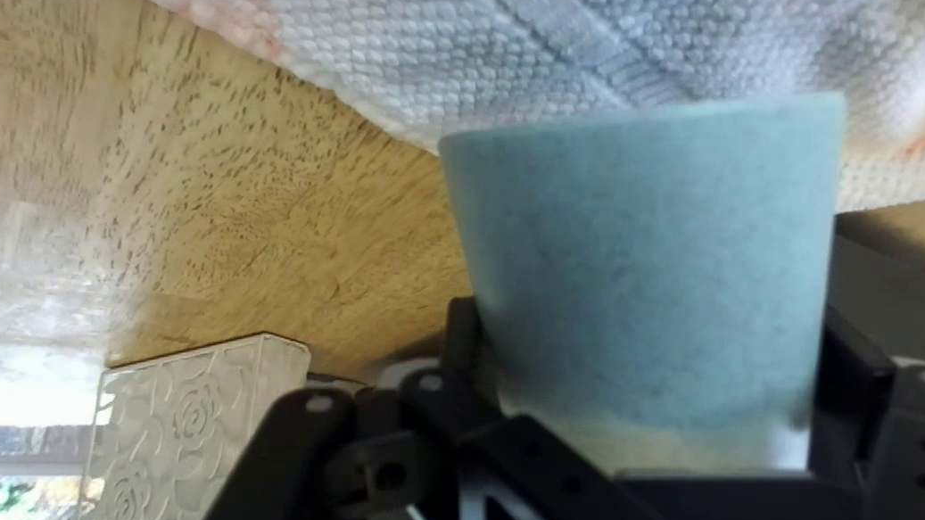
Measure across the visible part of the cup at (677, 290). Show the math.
True span ≈ 7.1 cm
Endpoints: (477, 306), (825, 279)
Span in pixels = √((825 - 477)² + (306 - 279)²) = 349 px
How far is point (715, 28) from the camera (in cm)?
17.4
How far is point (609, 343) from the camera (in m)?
0.124
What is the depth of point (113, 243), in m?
0.288
